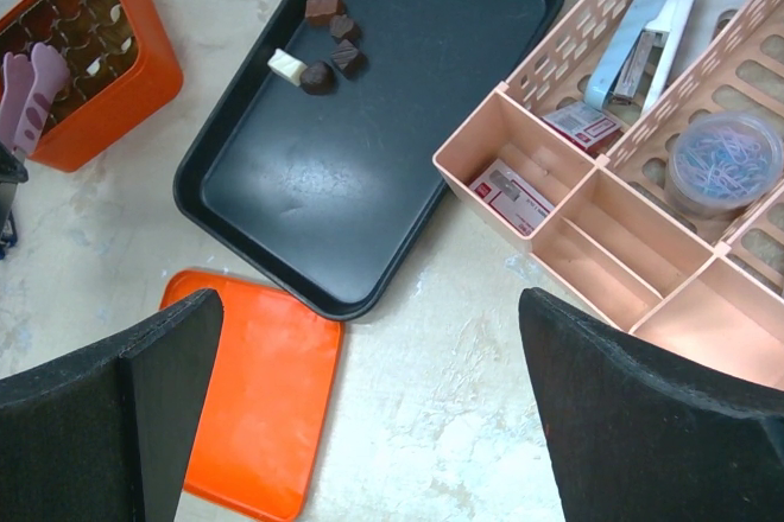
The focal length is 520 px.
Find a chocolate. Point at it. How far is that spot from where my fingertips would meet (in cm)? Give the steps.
Where the fingertips would meet: at (368, 298), depth ≈ 15.0 cm
Chocolate: at (328, 6), depth ≈ 48.1 cm
Forward = object depth - fingertip depth = 48.1 - 15.0 = 33.1 cm
Right of the fingertips ≈ -4.2 cm
Down from the fingertips ≈ -24.0 cm
Straight-line distance = sqrt(forward^2 + right^2 + down^2) = sqrt(33.1^2 + (-4.2)^2 + (-24.0)^2) = 41.1 cm
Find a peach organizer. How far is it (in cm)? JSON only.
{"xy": [702, 305], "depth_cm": 33.6}
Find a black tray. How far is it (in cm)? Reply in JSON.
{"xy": [310, 184], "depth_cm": 47.0}
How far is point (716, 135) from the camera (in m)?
0.325
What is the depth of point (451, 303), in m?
0.410
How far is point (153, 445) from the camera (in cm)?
10.4
